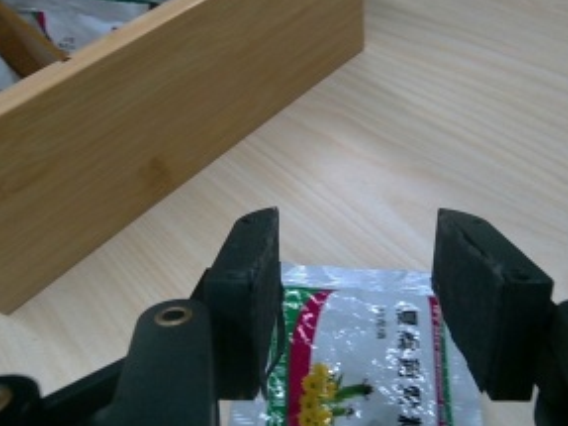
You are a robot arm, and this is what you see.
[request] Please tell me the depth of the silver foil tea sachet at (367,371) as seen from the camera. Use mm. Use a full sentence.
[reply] From the viewpoint of this photo, the silver foil tea sachet at (367,371) is 145 millimetres away.
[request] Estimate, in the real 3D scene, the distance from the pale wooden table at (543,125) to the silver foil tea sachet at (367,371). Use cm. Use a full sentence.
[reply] The direct distance between the pale wooden table at (543,125) and the silver foil tea sachet at (367,371) works out to 15.1 centimetres.
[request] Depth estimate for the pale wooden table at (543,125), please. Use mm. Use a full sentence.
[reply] Along the camera's viewing axis, the pale wooden table at (543,125) is 202 millimetres out.
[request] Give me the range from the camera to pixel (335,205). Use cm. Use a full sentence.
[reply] Measured from the camera, pixel (335,205) is 19.5 centimetres away.
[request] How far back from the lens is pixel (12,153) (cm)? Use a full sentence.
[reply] The range from the camera to pixel (12,153) is 15.5 centimetres.
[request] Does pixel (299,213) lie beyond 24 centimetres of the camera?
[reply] nope
